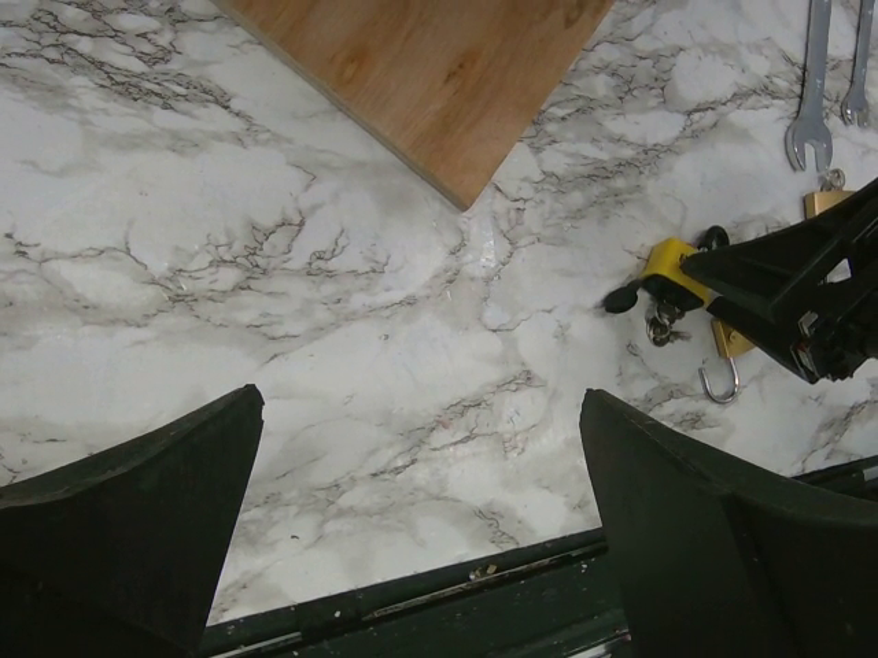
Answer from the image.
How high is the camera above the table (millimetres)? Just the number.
327

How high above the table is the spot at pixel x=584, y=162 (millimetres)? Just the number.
0

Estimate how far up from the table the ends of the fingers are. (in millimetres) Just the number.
184

